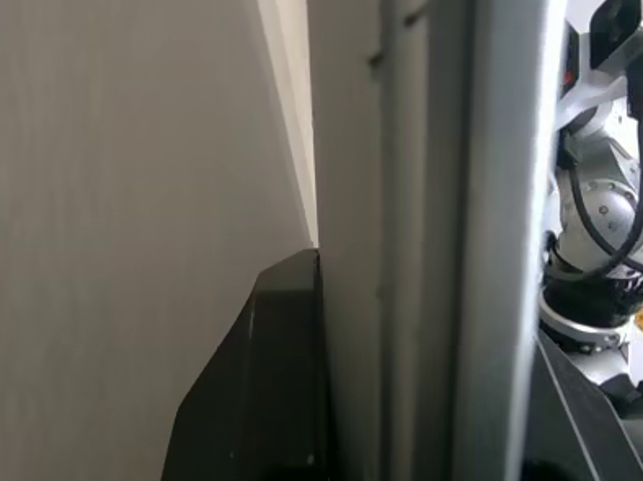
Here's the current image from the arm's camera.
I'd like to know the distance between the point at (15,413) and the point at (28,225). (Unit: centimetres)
2.4 cm
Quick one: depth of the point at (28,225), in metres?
0.084 m
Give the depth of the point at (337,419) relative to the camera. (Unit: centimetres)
6.5 cm
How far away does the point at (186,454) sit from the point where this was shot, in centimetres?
6.2 cm
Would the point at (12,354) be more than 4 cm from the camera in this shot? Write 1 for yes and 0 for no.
1
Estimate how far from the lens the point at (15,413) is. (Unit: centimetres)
8.0 cm
